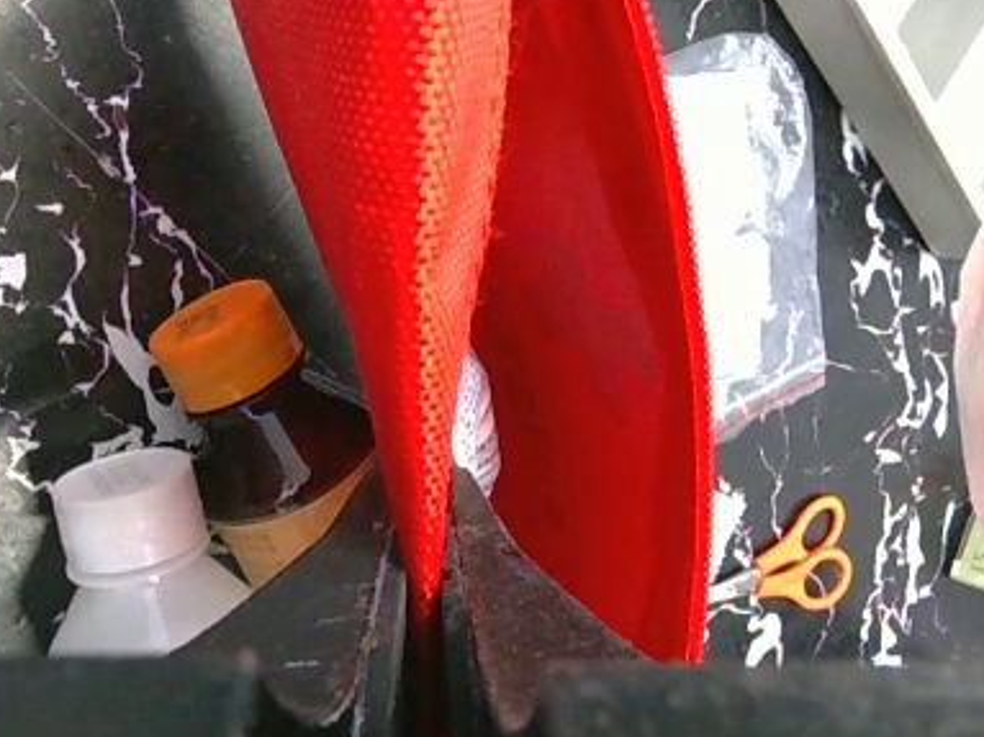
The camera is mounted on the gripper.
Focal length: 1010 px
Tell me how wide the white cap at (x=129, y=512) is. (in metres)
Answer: About 0.028 m
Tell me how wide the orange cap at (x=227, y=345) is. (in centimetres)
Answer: About 2.8 cm
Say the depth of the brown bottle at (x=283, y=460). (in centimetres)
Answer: About 21.0 cm
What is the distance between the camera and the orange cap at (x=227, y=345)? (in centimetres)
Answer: About 20.5 cm
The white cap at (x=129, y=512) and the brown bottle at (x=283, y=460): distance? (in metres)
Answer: About 0.032 m
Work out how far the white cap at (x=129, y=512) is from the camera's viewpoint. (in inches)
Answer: About 7.8 in
